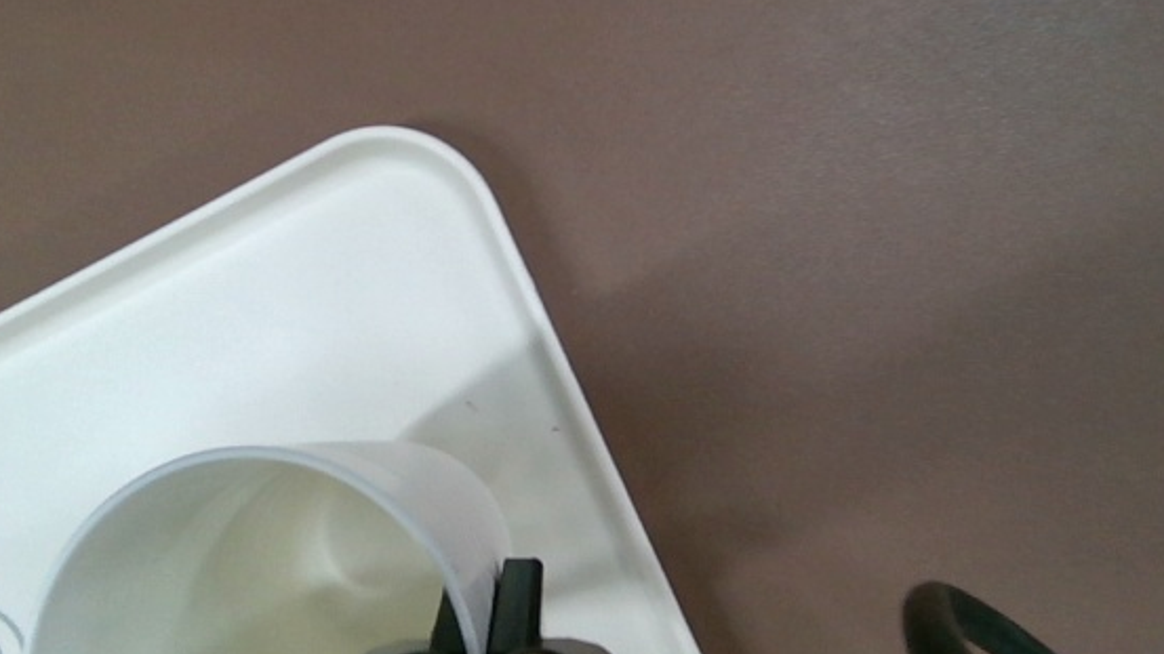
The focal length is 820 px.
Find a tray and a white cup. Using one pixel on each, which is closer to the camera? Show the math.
Tray: at (348, 297), depth: about 22.4 cm
White cup: at (245, 560), depth: about 19.0 cm
Comparison: 19.0 < 22.4
Closer to the camera: white cup
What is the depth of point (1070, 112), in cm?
19.9
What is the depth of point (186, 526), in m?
0.17
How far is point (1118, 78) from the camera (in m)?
0.20
